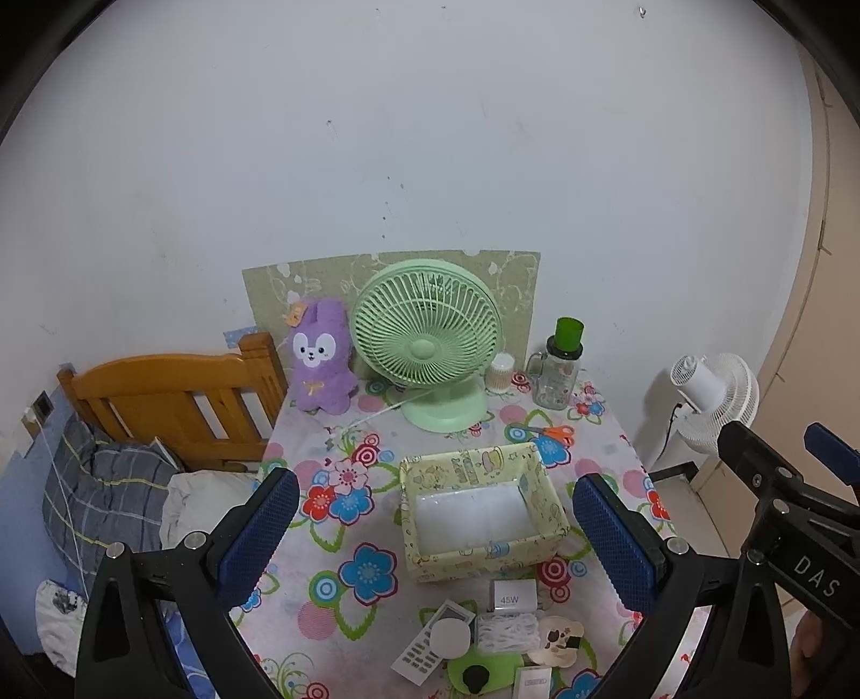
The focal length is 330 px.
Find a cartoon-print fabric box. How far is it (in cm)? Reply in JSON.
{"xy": [476, 511], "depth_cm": 46.3}
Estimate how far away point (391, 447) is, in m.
0.58
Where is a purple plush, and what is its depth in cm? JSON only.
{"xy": [323, 382], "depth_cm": 60.4}
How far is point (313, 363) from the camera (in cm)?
59.0
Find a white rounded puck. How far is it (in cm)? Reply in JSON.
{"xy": [449, 634], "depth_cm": 29.5}
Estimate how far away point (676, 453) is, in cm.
113.4
